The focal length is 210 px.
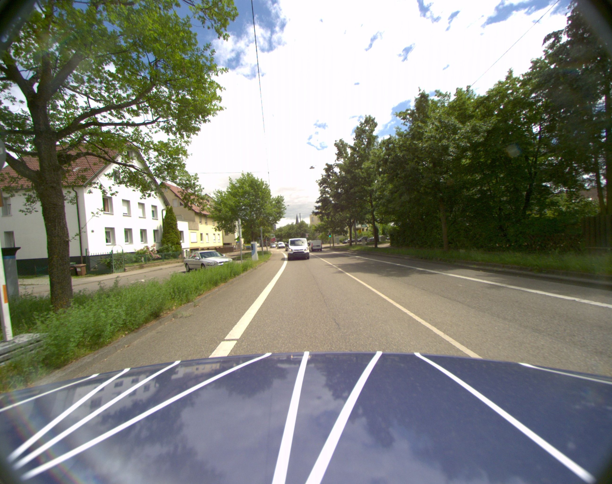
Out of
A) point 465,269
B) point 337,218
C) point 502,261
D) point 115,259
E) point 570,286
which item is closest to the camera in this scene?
point 570,286

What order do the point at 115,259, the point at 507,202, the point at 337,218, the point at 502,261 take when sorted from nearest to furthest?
the point at 502,261, the point at 507,202, the point at 115,259, the point at 337,218

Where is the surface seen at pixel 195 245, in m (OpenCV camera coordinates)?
(-17.43, 0.21, 33.41)

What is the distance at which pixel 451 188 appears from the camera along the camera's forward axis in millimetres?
12330

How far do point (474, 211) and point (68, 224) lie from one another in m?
30.7

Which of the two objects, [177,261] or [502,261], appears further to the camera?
[177,261]

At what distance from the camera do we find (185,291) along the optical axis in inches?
220

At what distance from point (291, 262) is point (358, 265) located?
6.21 metres

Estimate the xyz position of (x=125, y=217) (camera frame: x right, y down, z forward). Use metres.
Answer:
(-18.39, -2.76, 21.73)

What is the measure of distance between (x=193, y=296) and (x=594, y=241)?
1523 centimetres

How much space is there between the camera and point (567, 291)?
606 centimetres

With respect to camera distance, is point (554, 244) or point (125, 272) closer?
point (554, 244)

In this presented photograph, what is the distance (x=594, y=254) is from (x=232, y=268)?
1524cm

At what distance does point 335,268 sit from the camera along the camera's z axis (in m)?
13.2

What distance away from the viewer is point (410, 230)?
24373mm

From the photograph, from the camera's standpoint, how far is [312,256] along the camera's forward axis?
24.7 metres

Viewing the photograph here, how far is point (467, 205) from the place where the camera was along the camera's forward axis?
16.0 m

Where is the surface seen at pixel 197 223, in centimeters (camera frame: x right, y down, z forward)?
(-1755, -339, 3441)

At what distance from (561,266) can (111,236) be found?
30443 millimetres

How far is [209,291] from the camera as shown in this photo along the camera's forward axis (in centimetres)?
700

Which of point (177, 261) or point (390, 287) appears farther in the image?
point (177, 261)

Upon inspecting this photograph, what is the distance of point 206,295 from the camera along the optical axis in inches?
267

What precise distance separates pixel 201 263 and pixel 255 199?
1788 cm
